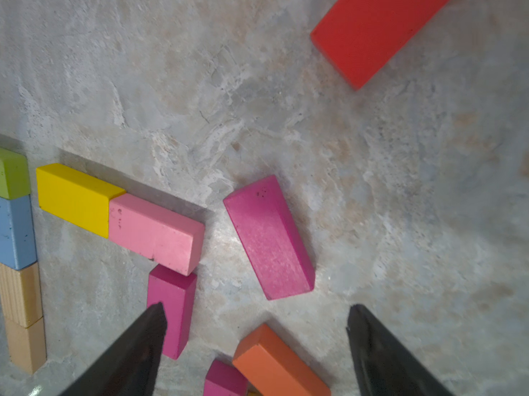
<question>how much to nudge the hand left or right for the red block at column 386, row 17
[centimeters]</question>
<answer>right: 4.8 centimeters</answer>
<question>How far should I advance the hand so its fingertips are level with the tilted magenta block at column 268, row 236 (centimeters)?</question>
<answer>4.0 centimeters</answer>
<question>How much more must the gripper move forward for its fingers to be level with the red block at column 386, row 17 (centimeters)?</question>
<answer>4.8 centimeters</answer>
